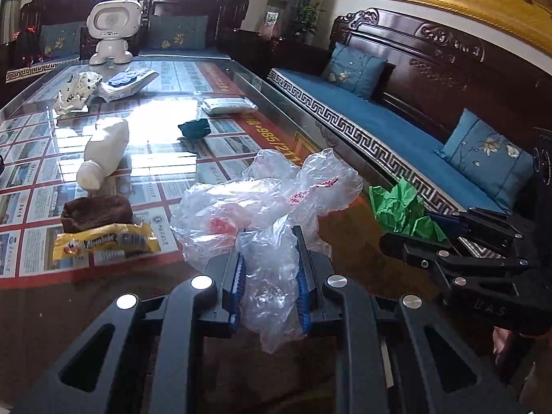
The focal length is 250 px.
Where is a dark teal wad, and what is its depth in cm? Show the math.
Pixel: (194, 129)
Endpoints: (181, 133), (210, 126)
Size in pixels = √((210 - 181)² + (133 - 126)²) = 30 px
Physical size ≈ 5.5 cm
Distance from the camera = focal length · physical size / size in pixels = 250 · 5.5 / 30 = 45.8 cm
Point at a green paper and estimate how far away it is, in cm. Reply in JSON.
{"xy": [401, 207], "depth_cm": 16.3}
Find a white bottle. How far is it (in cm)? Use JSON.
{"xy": [104, 151], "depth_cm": 28.5}
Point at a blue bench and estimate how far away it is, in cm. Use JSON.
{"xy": [389, 131], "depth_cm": 107.0}
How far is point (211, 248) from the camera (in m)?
0.12
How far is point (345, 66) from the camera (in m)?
1.60
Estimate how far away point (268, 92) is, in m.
0.83
